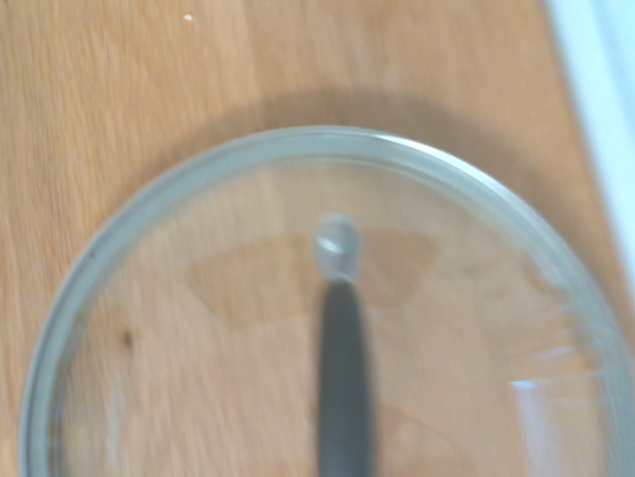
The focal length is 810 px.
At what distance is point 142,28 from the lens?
0.870ft

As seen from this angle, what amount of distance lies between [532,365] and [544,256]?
0.110 ft

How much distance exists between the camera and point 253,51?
0.869 ft

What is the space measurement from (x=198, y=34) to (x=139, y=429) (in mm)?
126

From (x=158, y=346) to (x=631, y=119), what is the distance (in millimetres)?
167

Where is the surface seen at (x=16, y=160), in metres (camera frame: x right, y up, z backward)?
(-0.094, 0.025, -0.254)

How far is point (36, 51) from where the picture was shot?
0.262 m

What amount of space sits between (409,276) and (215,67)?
0.092 meters

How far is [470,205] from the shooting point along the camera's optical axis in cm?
25.6

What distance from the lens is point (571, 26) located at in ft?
0.889

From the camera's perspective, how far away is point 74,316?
24.7 centimetres

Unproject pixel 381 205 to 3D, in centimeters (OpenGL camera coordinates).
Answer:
(2.0, 1.0, -25.6)

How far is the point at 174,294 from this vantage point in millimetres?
250

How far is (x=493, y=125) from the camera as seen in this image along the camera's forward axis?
263 mm

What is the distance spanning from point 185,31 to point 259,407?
123 mm

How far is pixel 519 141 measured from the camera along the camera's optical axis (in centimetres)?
26.2

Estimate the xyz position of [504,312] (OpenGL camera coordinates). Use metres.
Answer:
(0.057, -0.023, -0.252)

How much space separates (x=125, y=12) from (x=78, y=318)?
10.1 cm
